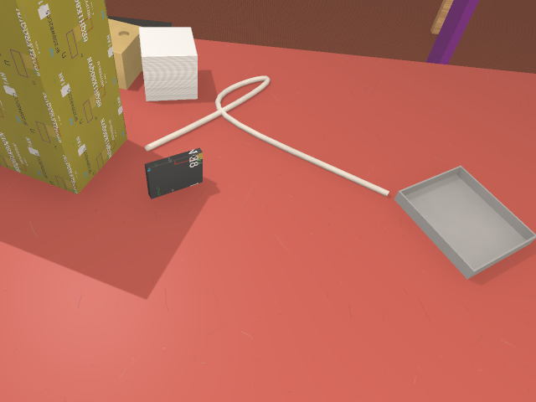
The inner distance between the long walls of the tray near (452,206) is 9.4 cm.
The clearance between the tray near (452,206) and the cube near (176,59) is 27.0 cm.
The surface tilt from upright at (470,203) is 90 deg.
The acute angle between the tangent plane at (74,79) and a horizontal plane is 90 deg.
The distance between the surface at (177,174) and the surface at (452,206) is 30.1 cm.
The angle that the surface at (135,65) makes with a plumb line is 0 deg.
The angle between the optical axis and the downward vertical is 41 deg.
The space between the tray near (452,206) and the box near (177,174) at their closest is 21.0 cm.
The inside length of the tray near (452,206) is 10.8 cm.
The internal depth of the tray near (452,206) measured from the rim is 1.2 cm.
